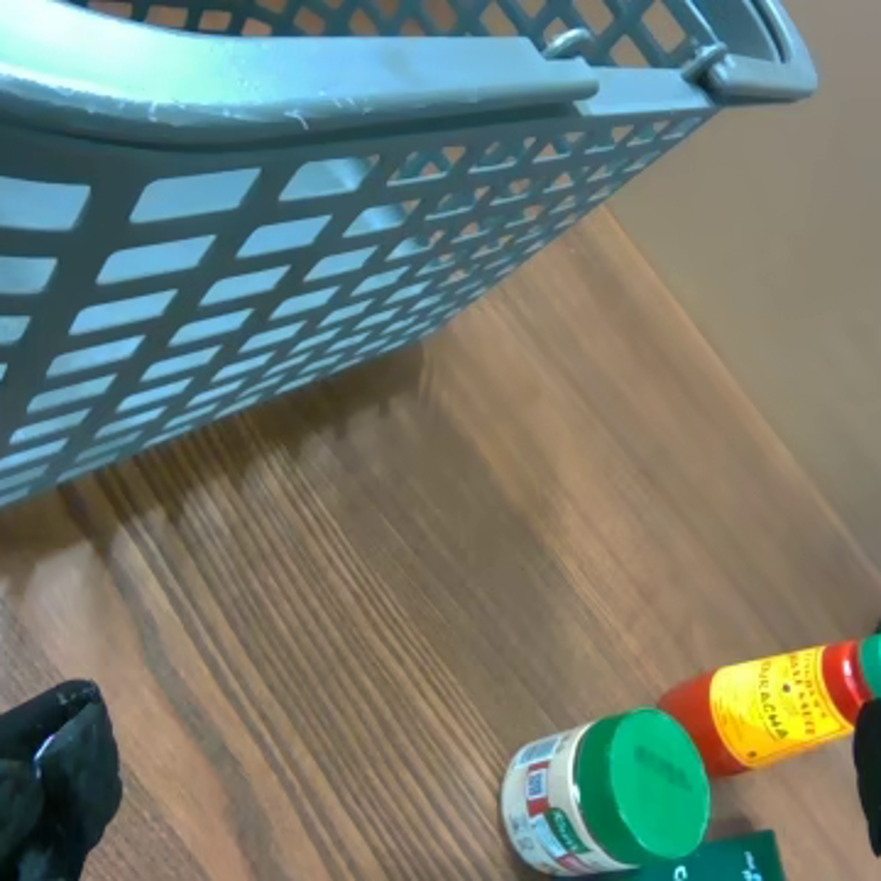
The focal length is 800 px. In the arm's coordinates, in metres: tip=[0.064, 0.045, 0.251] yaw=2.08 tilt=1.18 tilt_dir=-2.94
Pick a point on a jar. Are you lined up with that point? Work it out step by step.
Jar: at (608, 789)
Spot straight below the gripper: below the picture
Gap right in the picture ~ 0.201 m
Gap up in the picture ~ 0.049 m
Picture right, in the arm's axes = (cos(yaw), sin(yaw)) = (cos(2.08), sin(2.08)) = (-0.487, 0.873)
Picture up, in the arm's axes = (-sin(yaw), cos(yaw)) = (-0.873, -0.487)
Move = gap right * picture right + gap up * picture up = 0.201 * (-0.487, 0.873) + 0.049 * (-0.873, -0.487) = (-0.141, 0.152) m
Goal = tip + move = (0.064, 0.045) + (-0.141, 0.152) = (-0.077, 0.197) m
Length of the move = sqrt((-0.141)**2 + 0.152**2) = 0.207 m
Lined up (within 0.02 m)? 0.207 >= 0.02, so no
